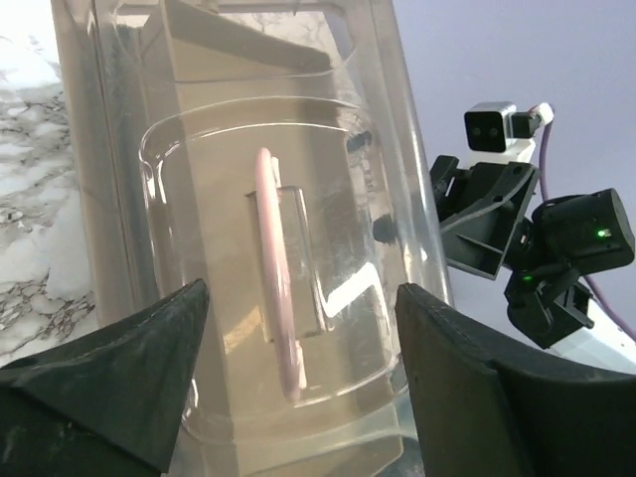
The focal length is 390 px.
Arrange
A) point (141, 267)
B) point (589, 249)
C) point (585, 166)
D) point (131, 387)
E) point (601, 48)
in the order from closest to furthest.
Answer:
point (131, 387), point (141, 267), point (589, 249), point (601, 48), point (585, 166)

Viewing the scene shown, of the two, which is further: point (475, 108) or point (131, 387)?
point (475, 108)

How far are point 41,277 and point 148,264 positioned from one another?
21.0cm

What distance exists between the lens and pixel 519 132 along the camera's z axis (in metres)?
0.353

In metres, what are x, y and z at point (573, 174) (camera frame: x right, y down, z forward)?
(0.410, -0.111, 0.624)

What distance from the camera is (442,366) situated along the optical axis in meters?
0.094

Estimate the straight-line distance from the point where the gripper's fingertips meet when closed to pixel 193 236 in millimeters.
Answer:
100

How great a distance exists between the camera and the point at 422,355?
0.111 metres

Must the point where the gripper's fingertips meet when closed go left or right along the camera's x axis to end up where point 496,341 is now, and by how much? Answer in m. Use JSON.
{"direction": "right", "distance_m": 0.046}

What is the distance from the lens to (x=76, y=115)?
18.4 cm

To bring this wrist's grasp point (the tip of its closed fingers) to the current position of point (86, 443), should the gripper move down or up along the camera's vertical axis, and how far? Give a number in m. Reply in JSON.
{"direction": "down", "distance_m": 0.019}

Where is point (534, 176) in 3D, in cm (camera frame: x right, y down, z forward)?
(17.7, -5.5, 31.9)

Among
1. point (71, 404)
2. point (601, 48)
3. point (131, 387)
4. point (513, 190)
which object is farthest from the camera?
point (601, 48)

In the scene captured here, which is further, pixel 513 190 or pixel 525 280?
pixel 525 280

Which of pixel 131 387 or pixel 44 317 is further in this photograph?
pixel 44 317

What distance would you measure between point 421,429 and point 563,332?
35.8cm

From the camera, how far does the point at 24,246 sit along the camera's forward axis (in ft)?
1.094

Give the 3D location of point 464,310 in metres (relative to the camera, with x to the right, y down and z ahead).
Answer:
(0.324, 0.152, 0.875)

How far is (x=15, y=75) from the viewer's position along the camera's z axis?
1.141 feet

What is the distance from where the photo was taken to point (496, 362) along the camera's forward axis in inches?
2.83

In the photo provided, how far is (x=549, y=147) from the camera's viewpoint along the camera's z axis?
0.625 metres

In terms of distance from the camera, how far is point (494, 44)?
60.0 cm

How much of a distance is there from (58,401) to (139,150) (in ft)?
0.553

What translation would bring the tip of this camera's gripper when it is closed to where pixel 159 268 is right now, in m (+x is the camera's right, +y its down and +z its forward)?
(-0.079, -0.005, 0.057)

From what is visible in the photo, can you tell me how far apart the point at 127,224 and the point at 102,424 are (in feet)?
0.450

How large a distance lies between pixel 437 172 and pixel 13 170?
0.382 metres
